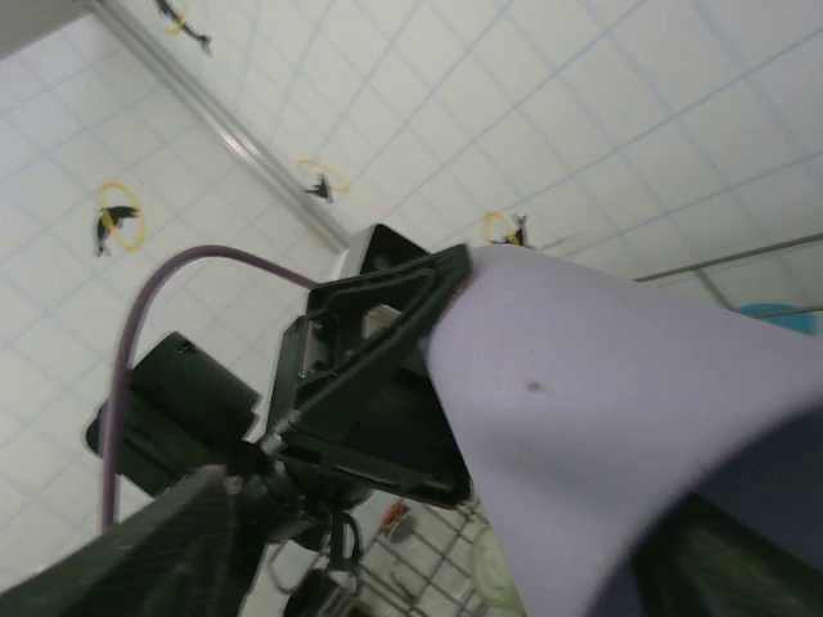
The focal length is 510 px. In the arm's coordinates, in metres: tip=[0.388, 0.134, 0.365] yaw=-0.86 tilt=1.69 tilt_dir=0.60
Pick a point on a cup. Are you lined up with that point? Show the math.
Cup: pixel (605, 386)
Going straight down, the gripper lands at: (495, 555)
Offset right in the image ≈ 0.038 m
Offset up in the image ≈ 0.001 m
Image right, in the arm's axes = (cos(yaw), sin(yaw)) = (cos(-0.86), sin(-0.86)) = (0.652, -0.758)
Image up, in the arm's axes = (-sin(yaw), cos(yaw)) = (0.758, 0.652)
Move = offset right × image right + offset up × image up = 0.038 × (0.652, -0.758) + 0.001 × (0.758, 0.652) = (0.026, -0.028) m
New position = tip + move = (0.388, 0.134) + (0.026, -0.028) = (0.414, 0.106) m
Length of the move = √(0.026² + (-0.028)²) = 0.038 m
Lined up (within 0.02 m)? 0.038 ≥ 0.02, so no
